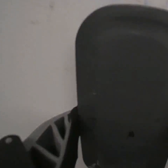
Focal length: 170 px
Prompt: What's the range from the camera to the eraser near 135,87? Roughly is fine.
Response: about 9 cm

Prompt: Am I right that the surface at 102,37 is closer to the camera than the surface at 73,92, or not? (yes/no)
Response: yes

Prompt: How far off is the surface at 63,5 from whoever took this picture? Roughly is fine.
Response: about 10 cm

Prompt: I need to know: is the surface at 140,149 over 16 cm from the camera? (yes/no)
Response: no

